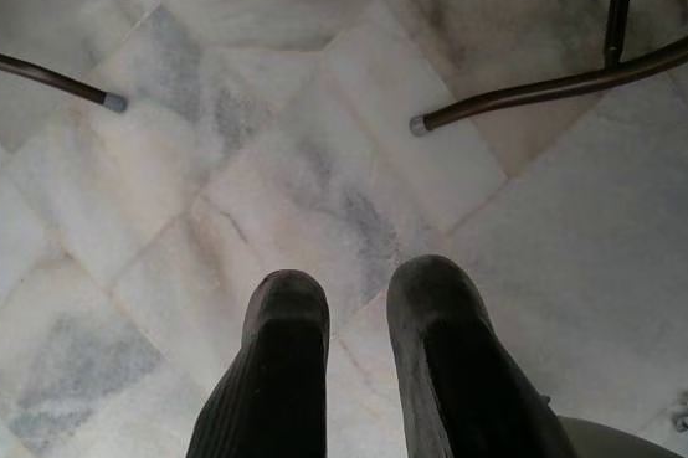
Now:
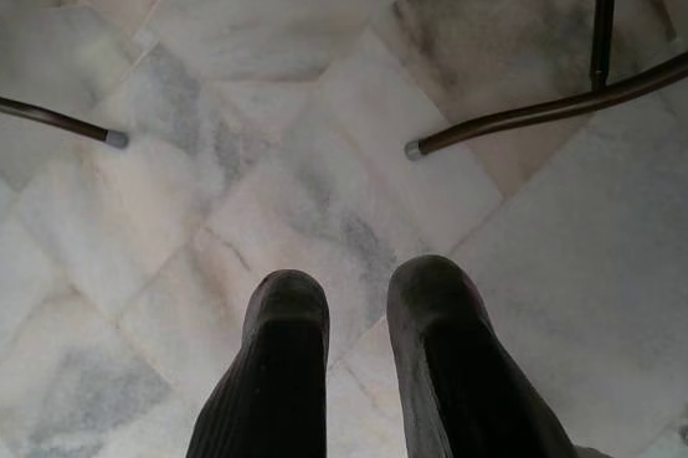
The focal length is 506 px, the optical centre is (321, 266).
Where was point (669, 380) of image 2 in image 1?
[664, 366]
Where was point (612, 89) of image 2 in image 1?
[625, 67]
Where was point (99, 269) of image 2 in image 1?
[94, 235]
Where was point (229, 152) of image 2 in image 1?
[229, 120]
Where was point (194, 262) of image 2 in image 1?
[190, 231]
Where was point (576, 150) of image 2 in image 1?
[583, 132]
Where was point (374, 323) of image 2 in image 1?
[370, 299]
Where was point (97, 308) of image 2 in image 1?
[90, 274]
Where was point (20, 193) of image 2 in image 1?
[14, 154]
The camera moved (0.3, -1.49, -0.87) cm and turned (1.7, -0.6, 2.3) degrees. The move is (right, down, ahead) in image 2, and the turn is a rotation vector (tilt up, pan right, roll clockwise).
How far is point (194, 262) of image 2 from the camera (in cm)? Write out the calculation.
In image 1: (190, 231)
Lens distortion: small
Corrected for the turn = (190, 231) rotated by (-1.7, 0.6, -2.3) degrees = (195, 251)
Disparity in y = 251 - 262 = -11 px
Pixels from centre = 251 - 266 = -15 px
Depth = (focal length * move down - pixels from centre * move ahead) / disparity = (506 * (-1.49) - (-15) * (-0.87)) / (-11) = (-753.94 - 13.05) / (-11) = -766.99 / (-11) = 69.7 cm
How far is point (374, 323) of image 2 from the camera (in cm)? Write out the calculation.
In image 1: (370, 299)
Lens distortion: small
Corrected for the turn = (370, 299) rotated by (-1.7, 0.6, -2.3) degrees = (377, 312)
Disparity in y = 312 - 323 = -11 px
Pixels from centre = 312 - 266 = 46 px
Depth = (focal length * move down - pixels from centre * move ahead) / disparity = (506 * (-1.49) - 46 * (-0.87)) / (-11) = (-753.94 - (-40.02)) / (-11) = -713.92 / (-11) = 64.9 cm
